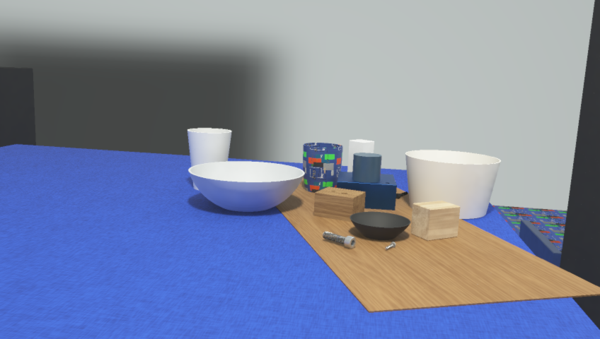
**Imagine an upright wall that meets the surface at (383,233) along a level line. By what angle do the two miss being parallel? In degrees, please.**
40°

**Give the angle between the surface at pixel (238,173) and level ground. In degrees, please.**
60°

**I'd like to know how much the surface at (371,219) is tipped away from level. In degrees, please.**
51°

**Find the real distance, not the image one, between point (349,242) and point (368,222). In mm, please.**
107mm

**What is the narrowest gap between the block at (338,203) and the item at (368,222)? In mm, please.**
30mm

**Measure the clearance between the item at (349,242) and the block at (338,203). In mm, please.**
104mm

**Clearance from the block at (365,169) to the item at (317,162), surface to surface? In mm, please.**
7mm

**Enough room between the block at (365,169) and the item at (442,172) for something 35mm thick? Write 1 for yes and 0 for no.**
0

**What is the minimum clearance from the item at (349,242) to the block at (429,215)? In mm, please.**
110mm

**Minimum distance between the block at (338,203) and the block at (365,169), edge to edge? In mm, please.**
24mm

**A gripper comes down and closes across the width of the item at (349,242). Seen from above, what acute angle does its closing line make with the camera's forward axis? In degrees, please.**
42°

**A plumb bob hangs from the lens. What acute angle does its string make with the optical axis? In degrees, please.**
80°

